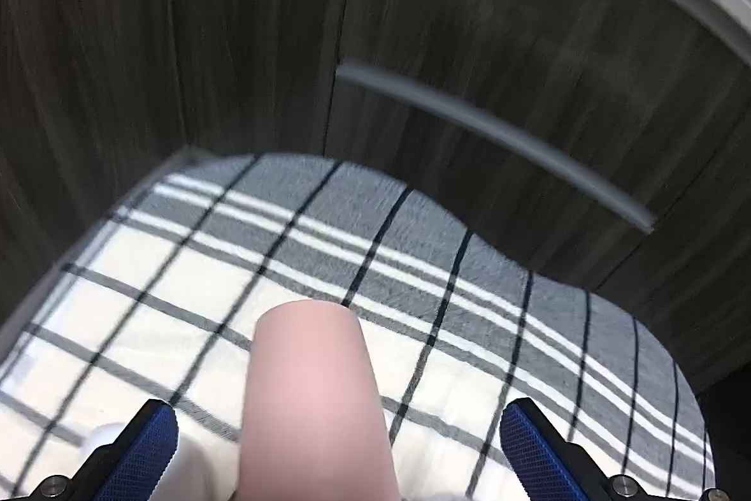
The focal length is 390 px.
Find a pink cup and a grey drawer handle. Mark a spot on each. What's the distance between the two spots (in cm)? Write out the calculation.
Pink cup: at (317, 460), depth ≈ 14.2 cm
Grey drawer handle: at (370, 78), depth ≈ 56.6 cm
Difference across the image ≈ 41.2 cm
Depth difference = 56.6 - 14.2 = 42.4 cm
Total distance = √(difference across the image² + depth difference²) = √(41.2² + 42.4²) = 59.1 cm
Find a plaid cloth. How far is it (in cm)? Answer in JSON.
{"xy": [158, 310], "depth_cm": 23.9}
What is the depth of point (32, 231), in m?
0.575
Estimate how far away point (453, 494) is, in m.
0.199
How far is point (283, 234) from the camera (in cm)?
28.6
